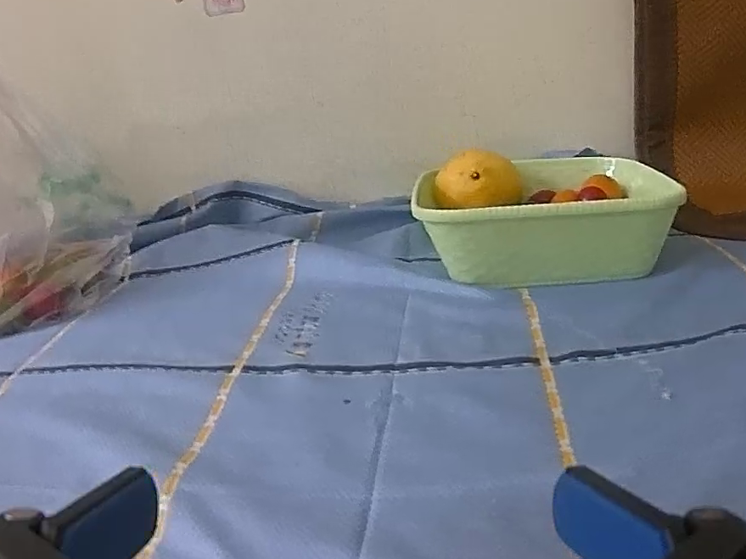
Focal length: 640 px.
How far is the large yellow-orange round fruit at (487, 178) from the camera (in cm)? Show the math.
Actual size ≈ 6.6 cm
Edge pixels: (433, 180), (522, 177)
Size in pixels = √((522 - 433)² + (180 - 177)²) = 89 px
Depth = focal length · actual size / size in pixels = 640 · 6.6 / 89 = 47.5 cm
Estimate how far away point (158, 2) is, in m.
0.470
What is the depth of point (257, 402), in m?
0.297
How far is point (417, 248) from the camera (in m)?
0.460
